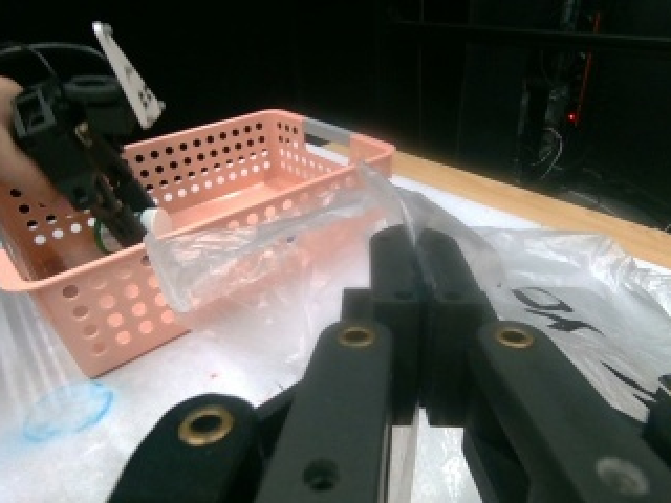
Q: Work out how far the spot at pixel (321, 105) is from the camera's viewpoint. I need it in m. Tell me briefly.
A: Maybe 1.43 m.
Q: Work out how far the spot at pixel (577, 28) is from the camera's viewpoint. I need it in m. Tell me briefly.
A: Maybe 1.73 m.
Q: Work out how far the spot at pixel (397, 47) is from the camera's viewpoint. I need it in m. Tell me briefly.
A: Maybe 1.40 m.
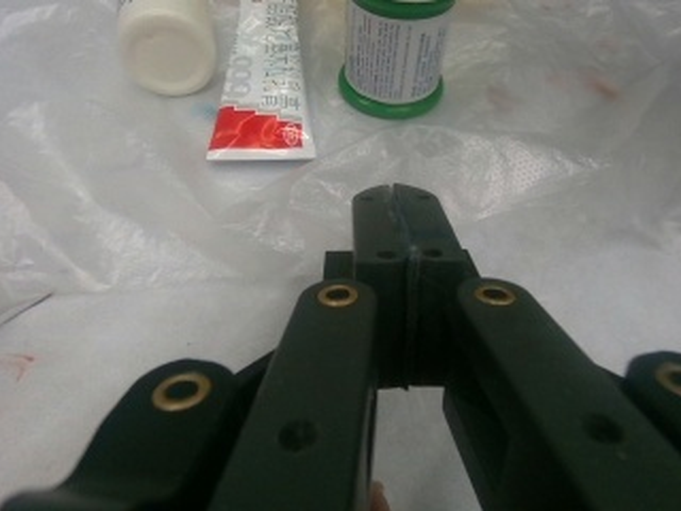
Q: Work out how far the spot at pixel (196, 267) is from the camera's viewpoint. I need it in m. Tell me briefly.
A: Maybe 0.13 m.
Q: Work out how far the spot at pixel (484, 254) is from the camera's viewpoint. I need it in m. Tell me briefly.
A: Maybe 0.13 m.
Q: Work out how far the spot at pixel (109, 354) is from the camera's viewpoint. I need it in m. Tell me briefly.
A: Maybe 0.11 m.
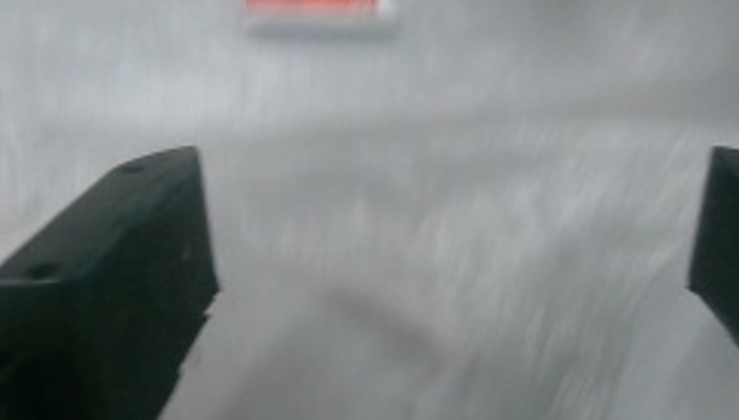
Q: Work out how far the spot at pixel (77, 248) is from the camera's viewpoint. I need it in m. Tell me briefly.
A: Maybe 0.08 m.
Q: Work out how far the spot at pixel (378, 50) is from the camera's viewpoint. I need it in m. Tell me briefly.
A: Maybe 0.15 m.
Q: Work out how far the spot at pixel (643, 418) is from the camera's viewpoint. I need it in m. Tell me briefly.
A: Maybe 0.11 m.
